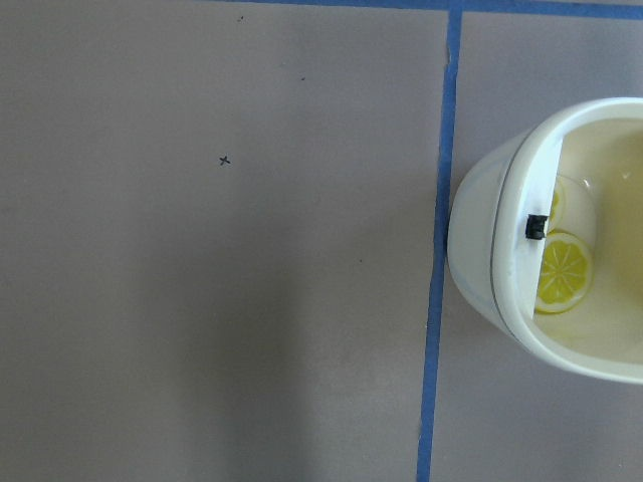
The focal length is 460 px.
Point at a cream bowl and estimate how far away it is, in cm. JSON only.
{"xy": [563, 262], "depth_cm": 34.6}
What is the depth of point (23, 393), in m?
0.365
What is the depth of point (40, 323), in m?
0.362
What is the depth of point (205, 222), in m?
0.357
